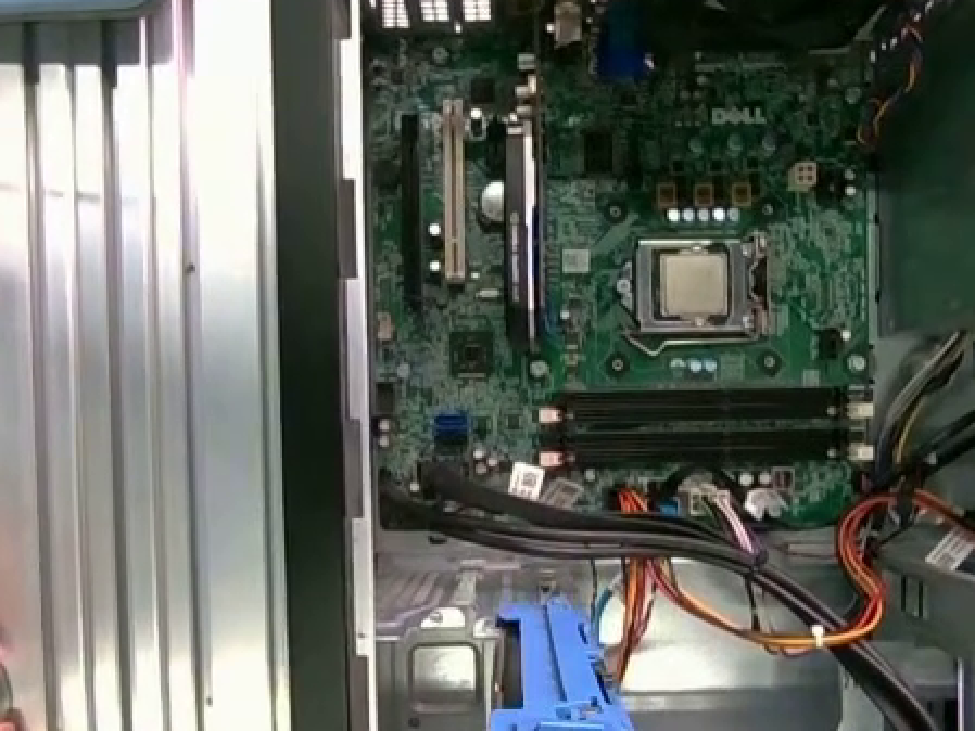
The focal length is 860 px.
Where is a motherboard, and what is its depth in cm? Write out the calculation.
Pixel: (622, 257)
Opposite edges: (614, 484), (620, 2)
Size in the image = √((620 - 614)² + (484 - 2)²) = 482 px
Real size ≈ 22.2 cm
Depth = focal length × real size / size in the image = 860 × 22.2 / 482 = 39.6 cm
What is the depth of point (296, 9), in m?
0.263
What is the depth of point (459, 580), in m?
0.393
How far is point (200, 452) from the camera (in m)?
0.445
